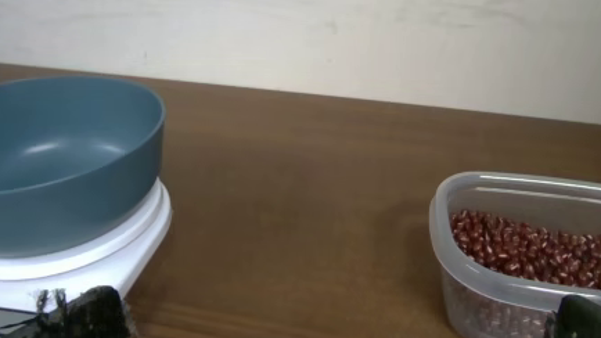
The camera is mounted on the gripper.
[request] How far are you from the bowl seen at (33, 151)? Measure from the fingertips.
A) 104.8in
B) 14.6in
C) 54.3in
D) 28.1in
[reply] B
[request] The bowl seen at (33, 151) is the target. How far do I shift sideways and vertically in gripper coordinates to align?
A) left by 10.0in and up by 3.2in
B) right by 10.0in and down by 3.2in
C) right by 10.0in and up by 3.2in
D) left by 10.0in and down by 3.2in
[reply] D
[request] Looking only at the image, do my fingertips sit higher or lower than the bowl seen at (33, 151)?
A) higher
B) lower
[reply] B
